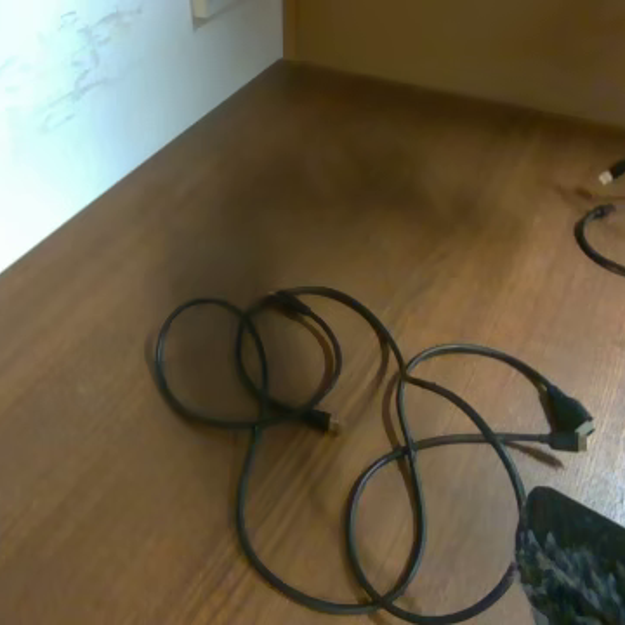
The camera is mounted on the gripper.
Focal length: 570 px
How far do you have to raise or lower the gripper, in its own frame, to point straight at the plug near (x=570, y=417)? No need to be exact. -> The gripper should go 20 centimetres down.
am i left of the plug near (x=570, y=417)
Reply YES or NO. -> YES.
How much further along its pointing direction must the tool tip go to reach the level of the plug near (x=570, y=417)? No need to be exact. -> Something like 30 centimetres.
